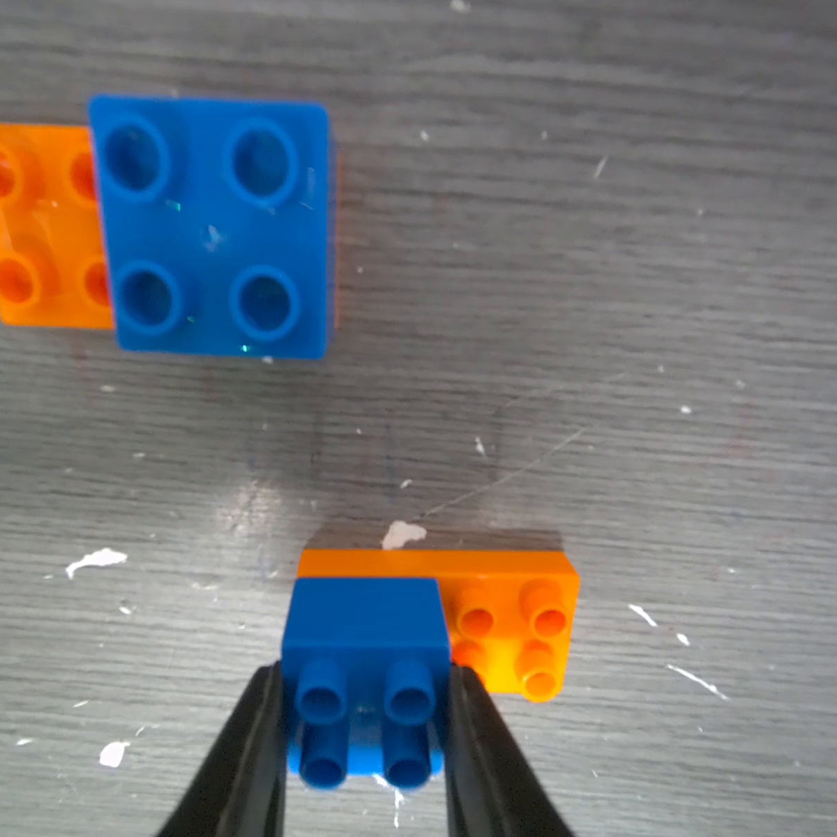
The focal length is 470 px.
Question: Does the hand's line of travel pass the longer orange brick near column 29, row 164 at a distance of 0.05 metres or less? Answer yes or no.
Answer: No.

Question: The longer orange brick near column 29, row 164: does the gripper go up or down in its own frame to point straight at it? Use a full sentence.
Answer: For pointing at the longer orange brick near column 29, row 164, the required vertical shift in the gripper frame is up.

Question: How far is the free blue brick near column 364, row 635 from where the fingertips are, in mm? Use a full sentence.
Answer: The free blue brick near column 364, row 635 lies roughly 18 millimetres from the fingertips.

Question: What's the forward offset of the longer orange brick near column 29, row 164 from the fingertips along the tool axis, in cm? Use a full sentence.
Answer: The longer orange brick near column 29, row 164 lies ahead of the gripper tips, along the gripper axis, by 2.4 centimetres.

